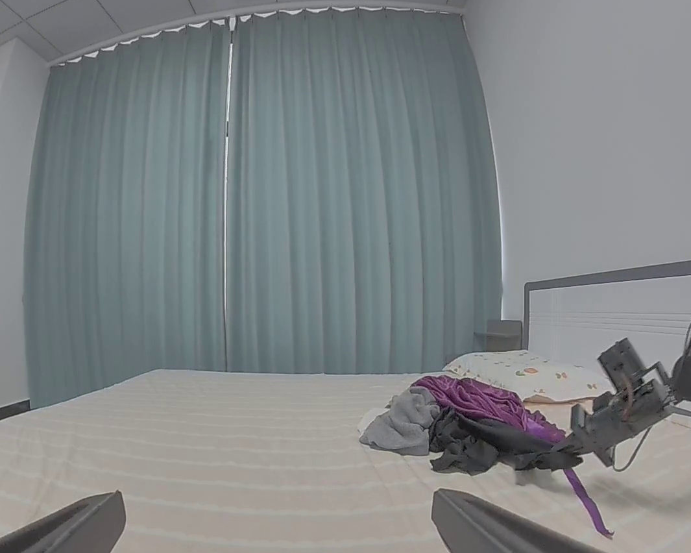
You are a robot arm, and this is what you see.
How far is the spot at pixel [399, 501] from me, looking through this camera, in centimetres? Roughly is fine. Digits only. 46
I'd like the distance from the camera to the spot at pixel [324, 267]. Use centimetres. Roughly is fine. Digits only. 199
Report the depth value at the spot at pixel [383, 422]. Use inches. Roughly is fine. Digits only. 28
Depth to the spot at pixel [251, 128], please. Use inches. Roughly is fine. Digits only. 81
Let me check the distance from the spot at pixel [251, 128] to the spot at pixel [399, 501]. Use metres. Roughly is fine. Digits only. 2.16
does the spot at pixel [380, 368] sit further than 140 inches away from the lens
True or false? False.
